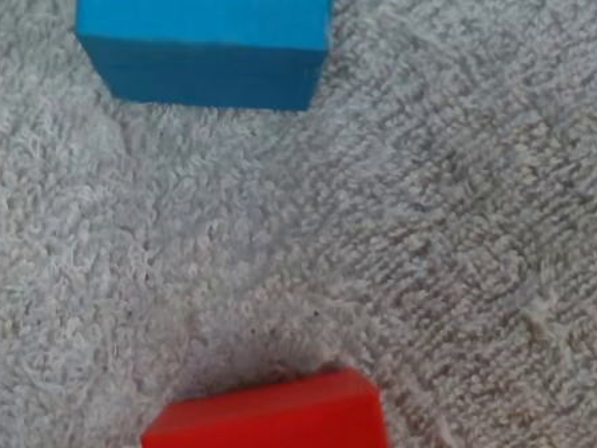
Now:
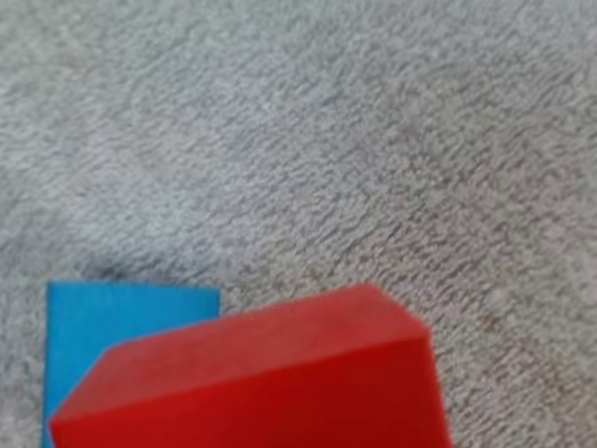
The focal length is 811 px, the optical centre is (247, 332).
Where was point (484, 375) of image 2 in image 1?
out of view
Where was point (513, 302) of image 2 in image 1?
out of view
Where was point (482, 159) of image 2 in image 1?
out of view
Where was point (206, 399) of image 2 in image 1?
moved
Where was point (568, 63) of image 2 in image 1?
out of view
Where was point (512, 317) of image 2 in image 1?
out of view
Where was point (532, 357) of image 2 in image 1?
out of view
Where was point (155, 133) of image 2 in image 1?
out of view
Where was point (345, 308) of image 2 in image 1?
moved
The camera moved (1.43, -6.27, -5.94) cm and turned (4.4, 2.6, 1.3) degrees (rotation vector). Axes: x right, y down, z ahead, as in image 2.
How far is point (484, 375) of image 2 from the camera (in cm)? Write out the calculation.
In image 1: out of view, so can't triangulate
Depth by eye ≈ 23.7 cm
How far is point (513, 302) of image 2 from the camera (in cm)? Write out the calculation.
In image 1: out of view, so can't triangulate
Depth by eye ≈ 23.8 cm
